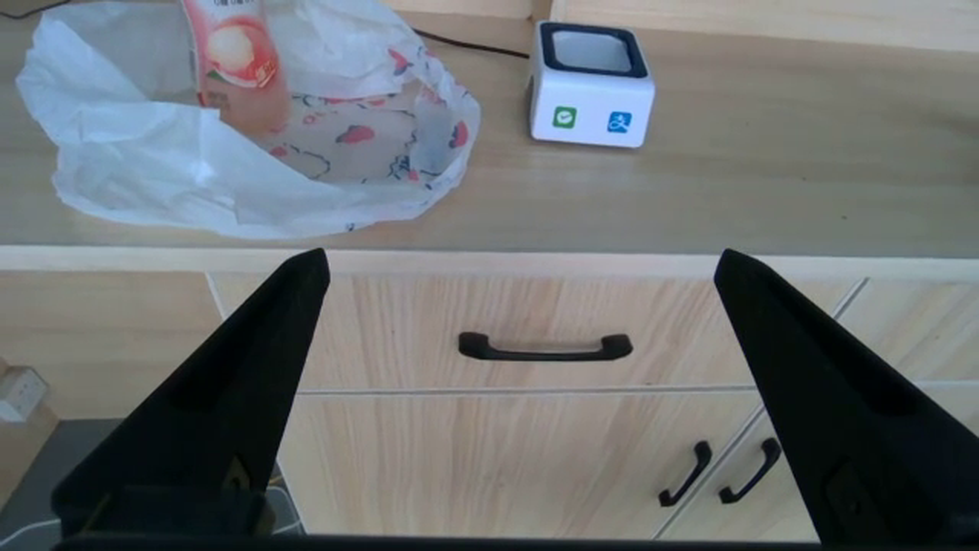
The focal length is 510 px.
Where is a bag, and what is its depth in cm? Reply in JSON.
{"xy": [364, 158], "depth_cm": 37.6}
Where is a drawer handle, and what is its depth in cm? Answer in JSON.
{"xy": [478, 349], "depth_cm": 36.3}
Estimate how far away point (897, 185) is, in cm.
42.9
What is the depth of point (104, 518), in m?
0.062
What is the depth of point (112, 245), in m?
0.292
